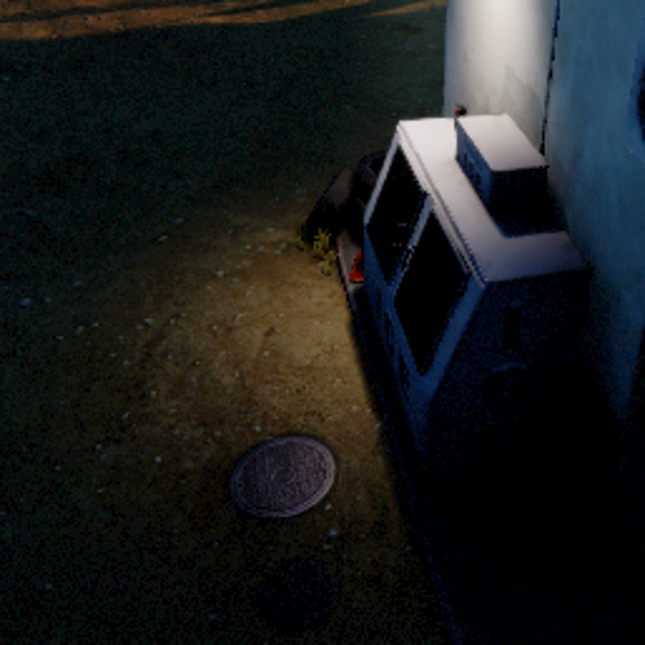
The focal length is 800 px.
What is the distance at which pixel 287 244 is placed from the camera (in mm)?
7430

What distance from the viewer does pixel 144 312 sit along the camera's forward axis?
22.7 ft

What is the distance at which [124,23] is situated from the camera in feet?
41.1

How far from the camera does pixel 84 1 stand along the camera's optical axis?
44.0ft

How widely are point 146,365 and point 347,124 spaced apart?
4.31 meters

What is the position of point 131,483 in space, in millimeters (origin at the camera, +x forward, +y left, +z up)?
(5582, 1128, -976)

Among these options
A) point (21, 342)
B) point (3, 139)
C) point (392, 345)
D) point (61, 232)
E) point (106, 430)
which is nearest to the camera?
point (392, 345)

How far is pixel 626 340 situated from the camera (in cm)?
395

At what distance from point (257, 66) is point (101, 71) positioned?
1.98m

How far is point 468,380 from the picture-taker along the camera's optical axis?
4.54 metres

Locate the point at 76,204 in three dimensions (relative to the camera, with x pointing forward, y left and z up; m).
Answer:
(8.50, 2.31, 1.20)

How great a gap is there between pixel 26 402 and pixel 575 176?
4176mm

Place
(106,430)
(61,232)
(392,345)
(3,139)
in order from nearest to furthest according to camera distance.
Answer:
(392,345)
(106,430)
(61,232)
(3,139)

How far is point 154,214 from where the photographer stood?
8180 mm

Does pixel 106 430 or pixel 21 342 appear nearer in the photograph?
pixel 106 430

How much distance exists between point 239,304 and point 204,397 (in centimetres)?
99

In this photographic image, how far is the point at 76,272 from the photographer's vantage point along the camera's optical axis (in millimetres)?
7584

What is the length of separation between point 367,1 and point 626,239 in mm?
10560

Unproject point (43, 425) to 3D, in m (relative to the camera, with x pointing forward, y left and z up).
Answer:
(6.10, 1.80, -0.65)

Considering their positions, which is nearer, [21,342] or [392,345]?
[392,345]

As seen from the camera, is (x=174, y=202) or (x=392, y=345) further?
(x=174, y=202)

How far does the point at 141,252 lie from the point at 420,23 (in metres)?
6.77

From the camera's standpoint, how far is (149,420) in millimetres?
5988
